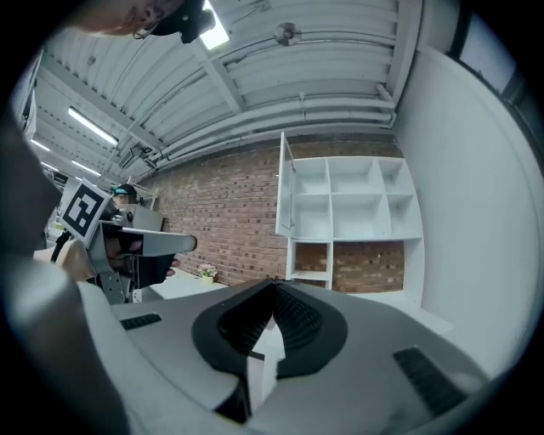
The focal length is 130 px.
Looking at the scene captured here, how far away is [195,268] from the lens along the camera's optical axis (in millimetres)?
1389

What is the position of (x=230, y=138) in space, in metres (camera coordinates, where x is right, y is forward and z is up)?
(-0.565, 1.533, 1.036)

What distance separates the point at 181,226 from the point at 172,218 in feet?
0.969

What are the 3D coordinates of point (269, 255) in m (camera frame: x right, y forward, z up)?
(-0.027, 1.184, -0.376)

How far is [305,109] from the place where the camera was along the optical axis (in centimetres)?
111.2

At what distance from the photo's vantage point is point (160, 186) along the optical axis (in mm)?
2130

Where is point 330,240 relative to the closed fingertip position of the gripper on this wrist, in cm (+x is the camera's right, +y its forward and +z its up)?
(37.9, 67.6, -10.5)

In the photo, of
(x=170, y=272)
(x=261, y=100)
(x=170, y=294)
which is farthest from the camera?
(x=261, y=100)

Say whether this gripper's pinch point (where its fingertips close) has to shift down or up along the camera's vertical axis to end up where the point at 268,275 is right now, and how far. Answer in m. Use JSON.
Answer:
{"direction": "down", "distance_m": 0.511}

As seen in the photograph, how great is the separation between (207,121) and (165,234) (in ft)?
7.392

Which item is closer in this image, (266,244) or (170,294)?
(170,294)

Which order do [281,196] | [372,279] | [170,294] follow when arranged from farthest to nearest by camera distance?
1. [372,279]
2. [170,294]
3. [281,196]

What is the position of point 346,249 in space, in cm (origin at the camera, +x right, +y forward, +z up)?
(64.0, 100.8, -29.3)

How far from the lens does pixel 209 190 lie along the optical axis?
161.9 centimetres

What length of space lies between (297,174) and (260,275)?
3.395 ft

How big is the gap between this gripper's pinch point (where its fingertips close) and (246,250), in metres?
1.223

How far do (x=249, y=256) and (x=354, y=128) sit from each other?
189.7cm

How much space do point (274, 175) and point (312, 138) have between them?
670 millimetres

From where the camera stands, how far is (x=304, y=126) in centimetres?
126.4

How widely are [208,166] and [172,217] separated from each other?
3.322ft

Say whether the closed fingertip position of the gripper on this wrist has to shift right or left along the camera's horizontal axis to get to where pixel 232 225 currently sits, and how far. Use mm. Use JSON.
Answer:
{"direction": "left", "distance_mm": 438}

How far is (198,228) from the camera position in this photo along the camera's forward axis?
151.4cm

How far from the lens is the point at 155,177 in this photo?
7.652ft

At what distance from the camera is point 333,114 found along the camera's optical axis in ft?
3.419

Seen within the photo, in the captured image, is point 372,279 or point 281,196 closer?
point 281,196

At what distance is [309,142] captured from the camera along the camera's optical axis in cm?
136.9

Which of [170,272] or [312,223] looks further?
[312,223]
